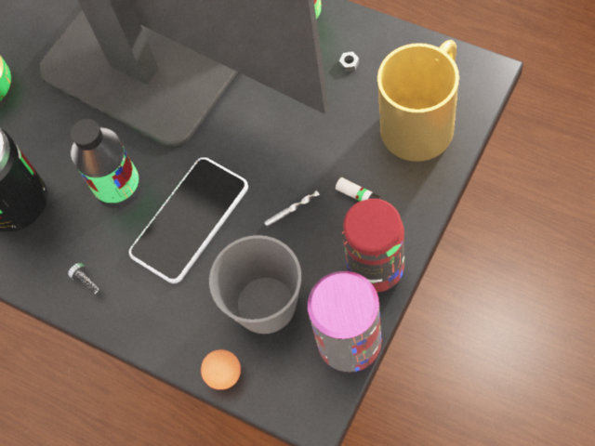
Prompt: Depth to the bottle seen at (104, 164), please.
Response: about 102.5 cm

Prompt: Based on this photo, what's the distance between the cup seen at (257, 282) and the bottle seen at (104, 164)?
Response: about 20.3 cm

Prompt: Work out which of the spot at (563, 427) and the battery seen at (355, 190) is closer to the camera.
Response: the battery seen at (355, 190)

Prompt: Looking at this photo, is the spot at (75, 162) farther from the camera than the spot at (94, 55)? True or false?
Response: false

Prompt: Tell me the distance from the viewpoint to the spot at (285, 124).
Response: about 113.2 cm

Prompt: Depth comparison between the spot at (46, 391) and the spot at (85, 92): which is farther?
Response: the spot at (46, 391)

